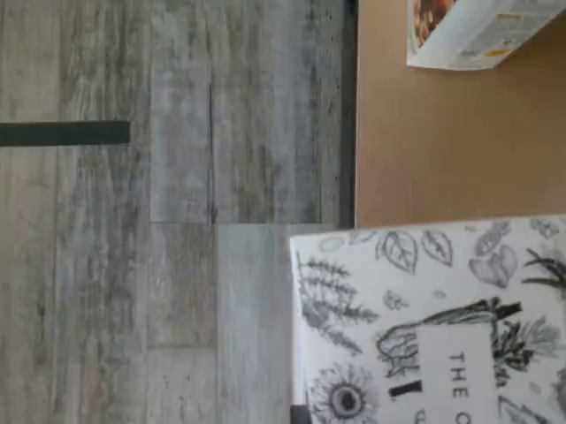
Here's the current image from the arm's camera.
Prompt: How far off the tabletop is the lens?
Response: approx. 349 millimeters

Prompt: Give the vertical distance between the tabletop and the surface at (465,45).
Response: approx. 48 millimeters

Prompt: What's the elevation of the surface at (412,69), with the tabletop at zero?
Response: approx. 0 millimeters

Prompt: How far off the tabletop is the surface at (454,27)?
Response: approx. 69 millimeters

